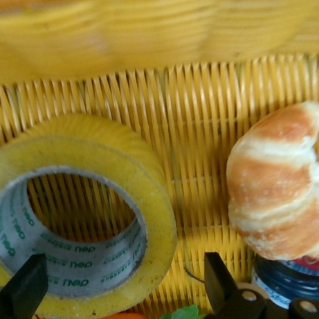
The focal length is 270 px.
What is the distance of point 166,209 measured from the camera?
0.131 m

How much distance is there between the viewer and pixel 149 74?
15.2 centimetres

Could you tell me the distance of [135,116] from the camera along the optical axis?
16.0cm

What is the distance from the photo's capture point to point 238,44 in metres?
0.133

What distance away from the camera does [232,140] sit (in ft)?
0.557

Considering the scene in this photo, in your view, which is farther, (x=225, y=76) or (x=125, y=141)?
(x=225, y=76)

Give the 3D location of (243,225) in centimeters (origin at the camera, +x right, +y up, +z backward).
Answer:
(4.7, -3.7, -15.5)

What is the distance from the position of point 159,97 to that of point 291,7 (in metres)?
0.076

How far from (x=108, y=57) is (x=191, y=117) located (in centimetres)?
6.0

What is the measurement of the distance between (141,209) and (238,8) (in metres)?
0.095

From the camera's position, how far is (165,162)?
172 millimetres

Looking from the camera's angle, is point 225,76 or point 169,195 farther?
point 169,195

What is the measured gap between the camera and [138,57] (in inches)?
5.31

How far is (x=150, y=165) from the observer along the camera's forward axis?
13.6cm

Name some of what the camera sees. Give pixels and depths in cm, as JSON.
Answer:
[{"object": "blue-lidded can", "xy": [298, 276], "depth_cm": 16.5}, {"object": "tape", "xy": [62, 215], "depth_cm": 18.4}, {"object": "croissant", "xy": [288, 192], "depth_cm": 13.9}]

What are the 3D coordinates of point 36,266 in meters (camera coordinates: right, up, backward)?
(-0.063, -0.055, -0.134)

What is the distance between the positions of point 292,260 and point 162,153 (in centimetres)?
10.4

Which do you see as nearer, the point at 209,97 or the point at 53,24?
the point at 53,24
